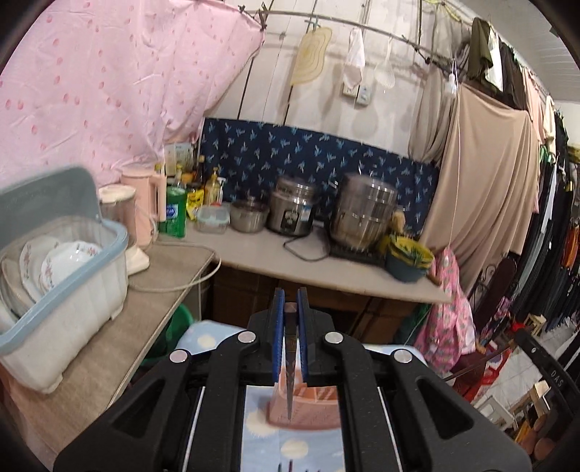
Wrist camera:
What's the actual width across the rice cooker at (291,211)? Use a full sentence. -> Width-wise, the rice cooker at (291,211) comes in at 21.0 cm.
Depth estimate for the pink perforated utensil basket at (311,407), please. Use a full sentence. -> The distance between the lens and the pink perforated utensil basket at (311,407) is 27.0 cm.
I'm wondering how far the wooden counter at (276,251) is from the rice cooker at (291,211). Use a full sentence. -> The 3D distance between the rice cooker at (291,211) and the wooden counter at (276,251) comes to 20.7 cm.
